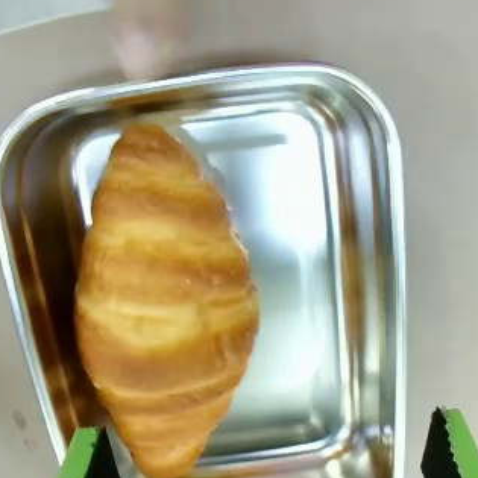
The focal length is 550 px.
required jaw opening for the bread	7 cm
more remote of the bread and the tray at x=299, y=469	the tray
